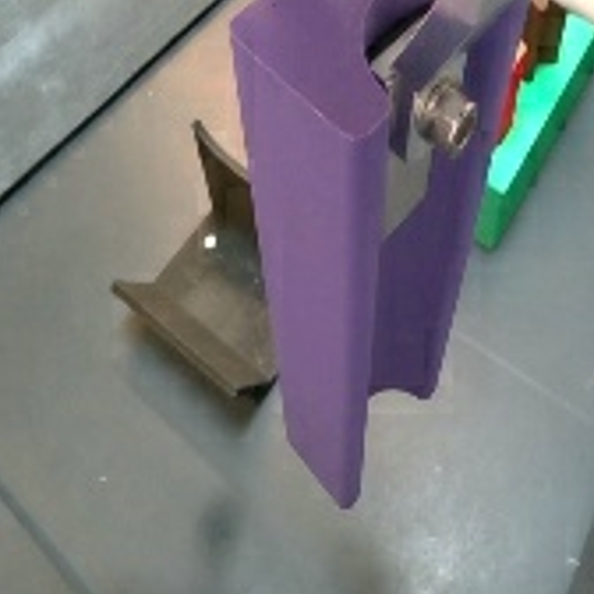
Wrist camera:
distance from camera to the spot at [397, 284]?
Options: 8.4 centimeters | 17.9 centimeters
17.9 centimeters
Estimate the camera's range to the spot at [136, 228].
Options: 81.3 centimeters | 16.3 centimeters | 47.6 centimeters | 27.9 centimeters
47.6 centimeters
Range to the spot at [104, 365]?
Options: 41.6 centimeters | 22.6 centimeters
41.6 centimeters
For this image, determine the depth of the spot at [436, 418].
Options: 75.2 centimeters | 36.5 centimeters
36.5 centimeters
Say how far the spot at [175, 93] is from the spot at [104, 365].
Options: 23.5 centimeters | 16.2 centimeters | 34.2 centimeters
23.5 centimeters
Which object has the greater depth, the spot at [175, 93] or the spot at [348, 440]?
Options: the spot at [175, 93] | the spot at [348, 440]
the spot at [175, 93]
